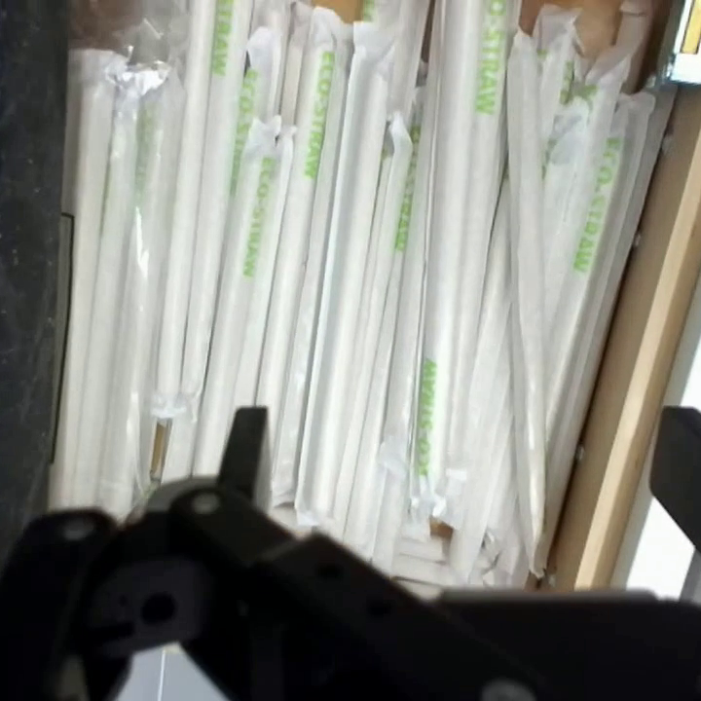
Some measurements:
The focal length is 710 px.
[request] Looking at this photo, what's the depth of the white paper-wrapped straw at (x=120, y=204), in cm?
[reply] 32.5
